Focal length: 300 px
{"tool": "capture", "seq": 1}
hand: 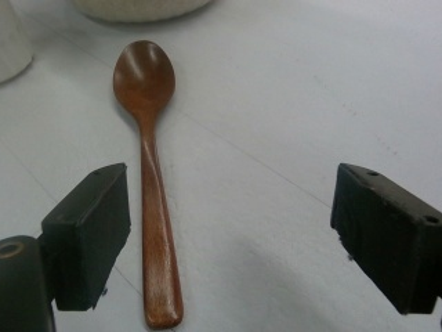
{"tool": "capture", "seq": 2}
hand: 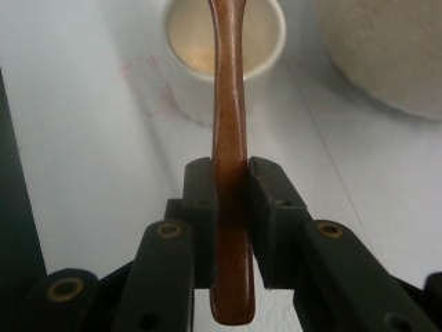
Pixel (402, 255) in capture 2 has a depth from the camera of 0.20 meters.
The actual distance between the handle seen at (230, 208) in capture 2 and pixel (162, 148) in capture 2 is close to 0.12 meters.
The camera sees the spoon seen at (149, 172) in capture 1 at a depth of 0.16 meters.
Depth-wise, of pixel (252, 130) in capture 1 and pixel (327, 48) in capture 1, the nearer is pixel (252, 130) in capture 1.
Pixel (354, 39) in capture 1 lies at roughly 0.25 meters from the camera.
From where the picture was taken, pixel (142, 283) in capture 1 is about 0.13 meters away.
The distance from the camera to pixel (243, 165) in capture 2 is 0.10 meters.
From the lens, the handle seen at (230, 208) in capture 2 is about 0.09 meters away.
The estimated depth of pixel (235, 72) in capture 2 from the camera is 0.10 meters.
